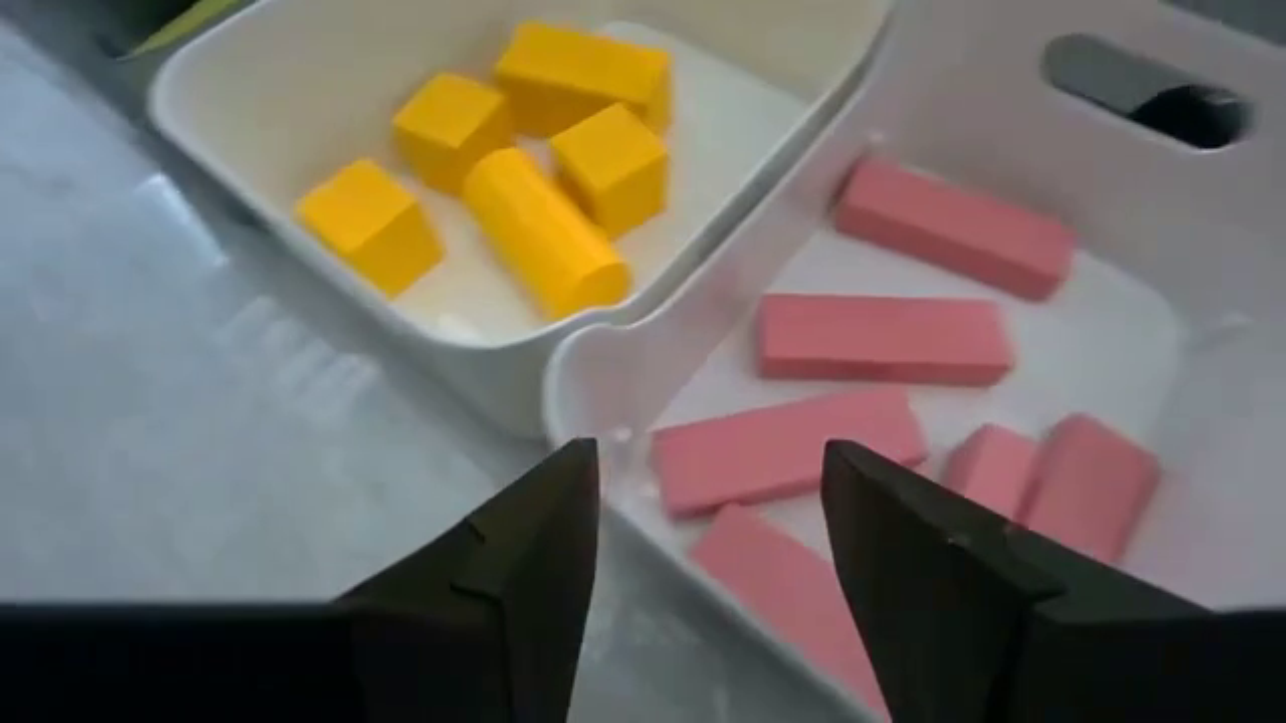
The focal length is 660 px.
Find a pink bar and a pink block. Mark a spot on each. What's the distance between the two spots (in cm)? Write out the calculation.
Pink bar: pixel (832, 338), depth ≈ 20.4 cm
Pink block: pixel (953, 227), depth ≈ 22.3 cm
Gap in the image plane ≈ 6.1 cm
Depth gap = 22.3 − 20.4 = 1.9 cm
Total distance = √(gap in the image plane² + depth gap²) = √(6.1² + 1.9²) = 6.4 cm
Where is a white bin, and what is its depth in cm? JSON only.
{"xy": [1154, 342], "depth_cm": 21.7}
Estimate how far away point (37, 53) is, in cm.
31.5
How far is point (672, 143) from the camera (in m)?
0.26
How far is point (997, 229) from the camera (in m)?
0.22
